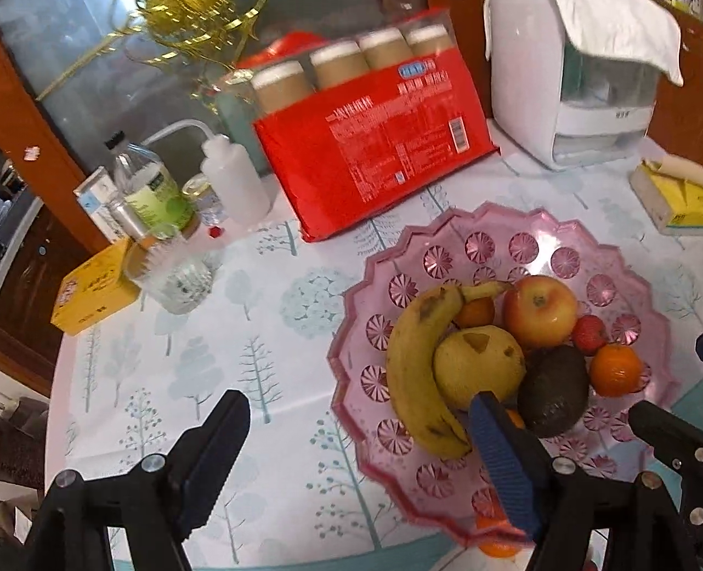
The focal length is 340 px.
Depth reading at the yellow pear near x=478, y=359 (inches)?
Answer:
Approx. 8.5in
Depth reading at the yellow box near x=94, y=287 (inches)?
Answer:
Approx. 15.5in
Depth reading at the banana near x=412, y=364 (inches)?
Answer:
Approx. 8.9in
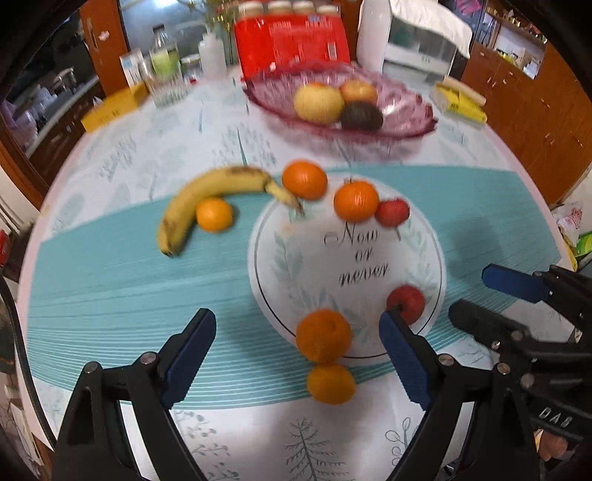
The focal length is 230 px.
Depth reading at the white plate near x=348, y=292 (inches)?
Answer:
Approx. 7.6in
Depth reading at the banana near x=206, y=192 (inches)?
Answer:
Approx. 8.3in
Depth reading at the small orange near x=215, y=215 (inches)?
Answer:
Approx. 7.8in
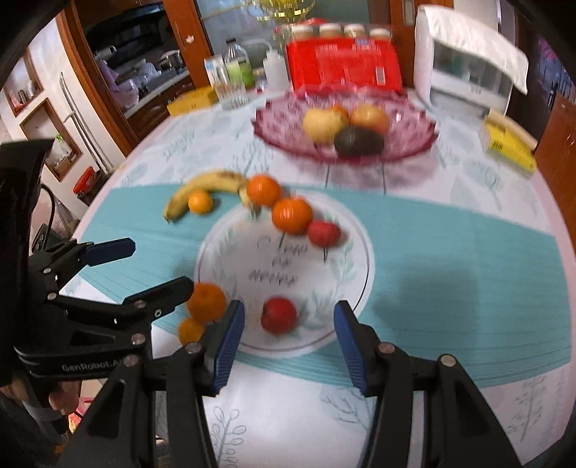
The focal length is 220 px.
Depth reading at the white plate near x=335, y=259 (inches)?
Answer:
Approx. 9.0in
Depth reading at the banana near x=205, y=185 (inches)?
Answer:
Approx. 11.5in
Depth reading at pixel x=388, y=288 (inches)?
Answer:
Approx. 8.0in
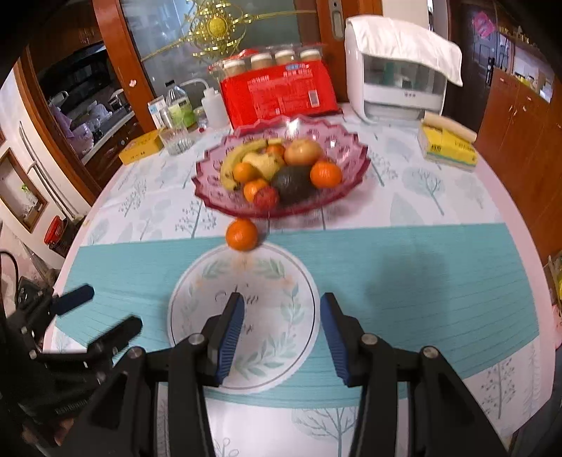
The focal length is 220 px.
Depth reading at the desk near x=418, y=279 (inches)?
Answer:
Approx. 9.2in
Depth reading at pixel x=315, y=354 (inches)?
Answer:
Approx. 8.2in
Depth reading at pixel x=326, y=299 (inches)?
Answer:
Approx. 4.4in
